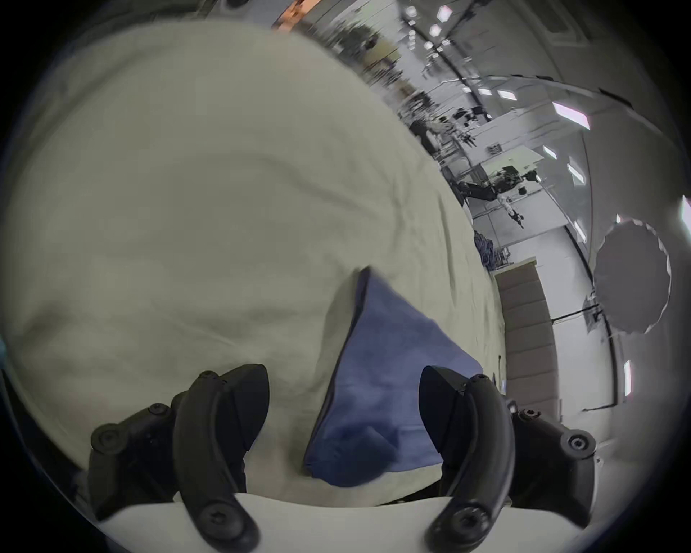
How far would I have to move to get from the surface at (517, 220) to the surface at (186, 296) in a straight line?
324.9 cm.
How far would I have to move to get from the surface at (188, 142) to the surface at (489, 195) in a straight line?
310.2 cm.
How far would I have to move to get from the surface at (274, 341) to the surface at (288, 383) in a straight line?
2.4 cm.
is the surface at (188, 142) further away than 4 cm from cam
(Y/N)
Y.
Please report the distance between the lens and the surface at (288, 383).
9.8 cm.
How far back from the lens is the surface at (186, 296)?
7.5 cm.
